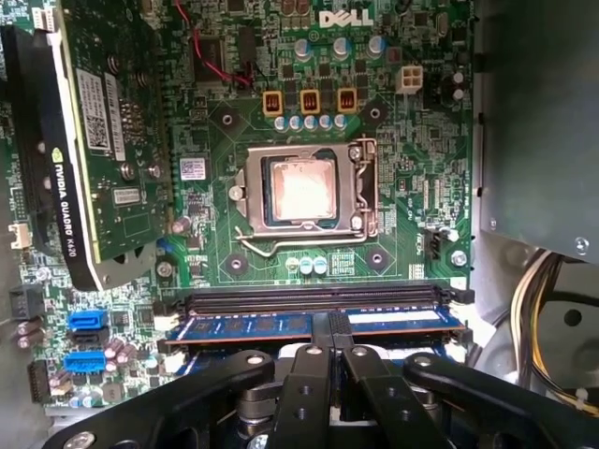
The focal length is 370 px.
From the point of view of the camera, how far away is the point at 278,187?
188 mm

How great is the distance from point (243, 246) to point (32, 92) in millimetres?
129

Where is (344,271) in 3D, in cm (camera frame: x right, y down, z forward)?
(2.4, 2.3, 19.8)

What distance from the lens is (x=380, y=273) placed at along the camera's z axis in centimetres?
19.8

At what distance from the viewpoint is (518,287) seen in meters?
0.193

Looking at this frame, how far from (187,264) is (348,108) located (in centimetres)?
11.6

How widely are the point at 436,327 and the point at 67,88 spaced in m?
0.176

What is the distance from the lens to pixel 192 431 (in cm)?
9.3

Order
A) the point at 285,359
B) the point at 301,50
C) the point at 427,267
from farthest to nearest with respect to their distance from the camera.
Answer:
1. the point at 427,267
2. the point at 301,50
3. the point at 285,359

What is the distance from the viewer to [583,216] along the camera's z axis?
0.417 ft

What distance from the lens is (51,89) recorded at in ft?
0.390

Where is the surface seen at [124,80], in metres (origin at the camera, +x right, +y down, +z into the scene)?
(-0.071, -0.059, 0.148)

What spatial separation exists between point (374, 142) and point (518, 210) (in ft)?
0.240

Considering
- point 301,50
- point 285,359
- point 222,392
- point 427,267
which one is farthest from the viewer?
point 427,267

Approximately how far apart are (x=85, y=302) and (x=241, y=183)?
0.110m

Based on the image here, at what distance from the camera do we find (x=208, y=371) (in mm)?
106

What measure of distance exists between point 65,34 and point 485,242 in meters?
0.210

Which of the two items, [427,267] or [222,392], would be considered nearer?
[222,392]

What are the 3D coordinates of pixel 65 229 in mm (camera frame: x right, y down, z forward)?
(-81, 0, 126)

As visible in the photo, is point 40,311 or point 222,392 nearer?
point 222,392

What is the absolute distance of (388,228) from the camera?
0.195m

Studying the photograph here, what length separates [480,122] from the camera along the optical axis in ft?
0.637
